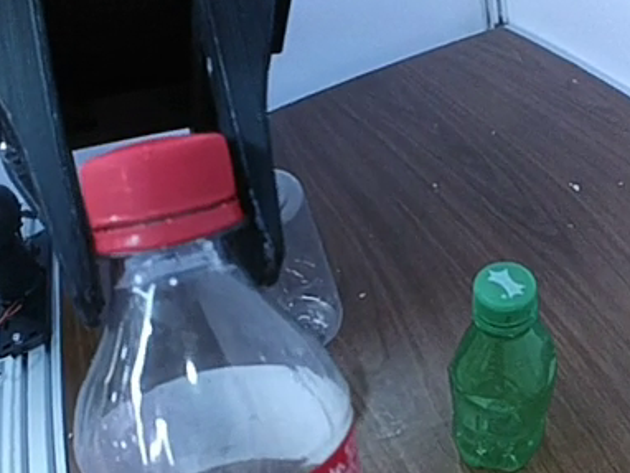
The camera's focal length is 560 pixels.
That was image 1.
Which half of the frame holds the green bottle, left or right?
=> right
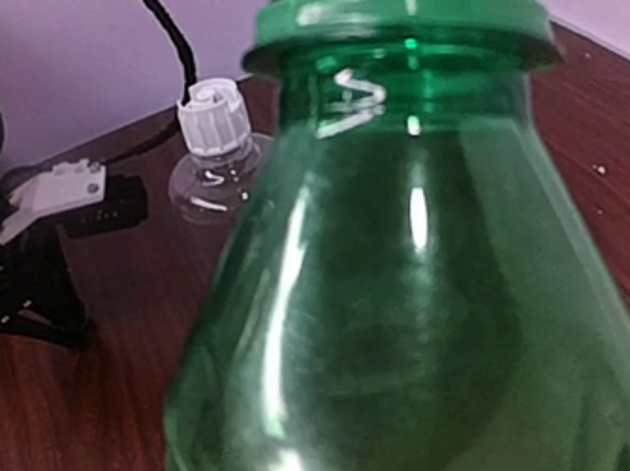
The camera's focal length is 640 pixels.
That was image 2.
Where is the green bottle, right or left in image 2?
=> right
